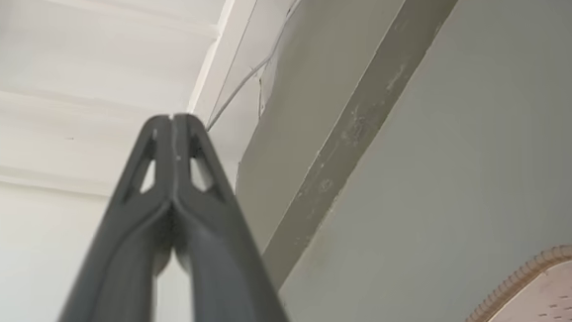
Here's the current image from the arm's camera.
depth from camera for pixel x=266, y=241
a) 138.1cm b) 93.0cm
b
Is pixel x=256, y=104 less than 60cm out from the lens?
a) No b) Yes
a
How much distance separates the camera from pixel x=56, y=32?
a) 91.4cm b) 27.8cm c) 50.5cm
a
Depth to pixel x=366, y=310, please.
a) 164.2cm b) 79.1cm
b
I want to know how far pixel x=480, y=66 is from the camera.
a) 65.3cm b) 44.9cm
a
